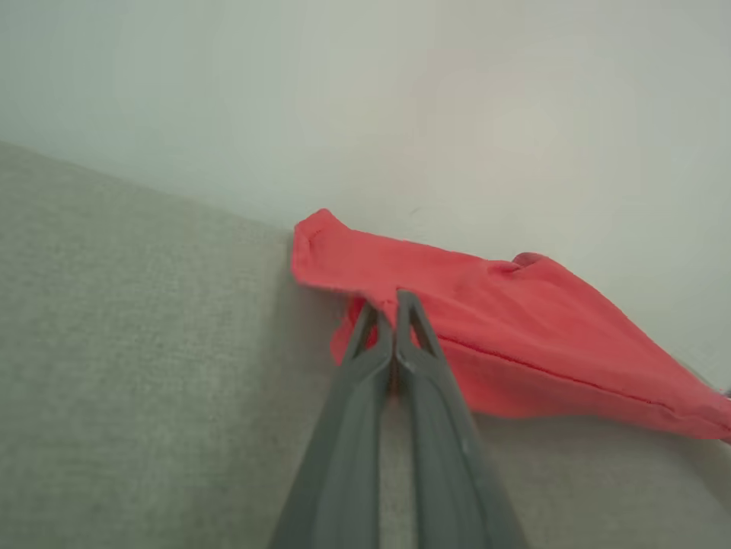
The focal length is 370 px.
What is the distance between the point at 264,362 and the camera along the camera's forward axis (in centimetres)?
16.0

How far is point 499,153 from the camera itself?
44.7 cm

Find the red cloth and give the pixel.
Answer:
[500,336]

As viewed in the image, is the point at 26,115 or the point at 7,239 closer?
the point at 7,239

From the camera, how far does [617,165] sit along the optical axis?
0.486 meters

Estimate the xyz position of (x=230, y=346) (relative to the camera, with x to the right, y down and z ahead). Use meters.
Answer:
(-0.057, 0.031, 0.159)

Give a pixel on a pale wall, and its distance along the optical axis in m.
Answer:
(500, 98), 0.411 m

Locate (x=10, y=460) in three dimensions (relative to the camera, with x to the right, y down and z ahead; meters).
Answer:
(-0.092, 0.048, 0.092)

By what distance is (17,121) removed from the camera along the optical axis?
1.106 feet

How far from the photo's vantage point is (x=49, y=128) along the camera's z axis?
34.6 centimetres

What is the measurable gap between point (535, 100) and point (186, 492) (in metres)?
0.479

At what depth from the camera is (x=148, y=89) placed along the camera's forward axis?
34.6 centimetres

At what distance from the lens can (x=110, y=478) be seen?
0.325 ft

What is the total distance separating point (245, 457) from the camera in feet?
0.396

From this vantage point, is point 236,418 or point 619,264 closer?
point 236,418

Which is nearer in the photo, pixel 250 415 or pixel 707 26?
pixel 250 415

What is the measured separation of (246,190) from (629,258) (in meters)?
0.595

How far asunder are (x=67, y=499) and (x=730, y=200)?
823 millimetres

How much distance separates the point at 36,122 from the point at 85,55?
0.080 m
